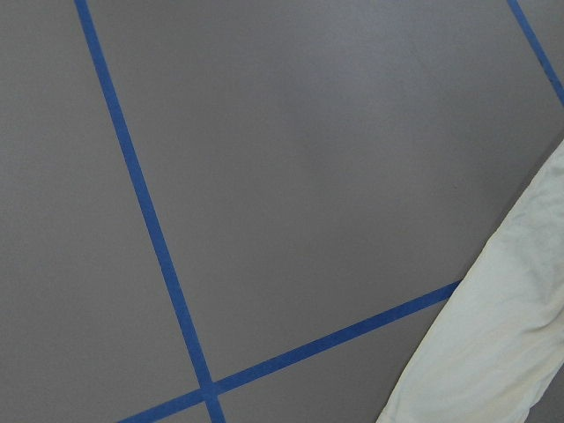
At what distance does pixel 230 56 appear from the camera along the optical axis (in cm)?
36.8

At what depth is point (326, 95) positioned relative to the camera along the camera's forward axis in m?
0.370

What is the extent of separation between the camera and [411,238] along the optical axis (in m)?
0.349

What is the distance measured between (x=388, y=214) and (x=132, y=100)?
0.240 metres

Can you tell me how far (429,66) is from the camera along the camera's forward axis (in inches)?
15.18

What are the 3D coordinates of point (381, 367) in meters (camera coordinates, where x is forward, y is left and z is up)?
(0.326, -0.078, -0.122)

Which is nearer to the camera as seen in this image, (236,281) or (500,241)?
(236,281)

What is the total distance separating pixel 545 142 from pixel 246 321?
318mm

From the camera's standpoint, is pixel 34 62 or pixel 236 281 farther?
pixel 34 62

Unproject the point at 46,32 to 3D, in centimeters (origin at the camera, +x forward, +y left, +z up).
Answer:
(35.7, 20.7, 15.9)

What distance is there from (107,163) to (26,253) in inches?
3.66

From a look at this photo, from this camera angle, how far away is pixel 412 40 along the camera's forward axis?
39.0cm

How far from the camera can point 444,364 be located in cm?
32.8

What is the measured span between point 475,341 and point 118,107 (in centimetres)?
35.5

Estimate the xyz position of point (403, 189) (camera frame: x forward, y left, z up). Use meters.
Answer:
(0.358, -0.105, 0.021)

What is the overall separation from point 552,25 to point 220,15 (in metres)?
0.331

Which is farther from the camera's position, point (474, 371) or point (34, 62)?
point (34, 62)

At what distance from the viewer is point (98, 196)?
332 millimetres

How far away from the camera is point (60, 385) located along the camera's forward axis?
30.2cm

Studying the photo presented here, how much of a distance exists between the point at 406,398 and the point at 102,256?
0.263 metres

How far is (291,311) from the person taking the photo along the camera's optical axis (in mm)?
328
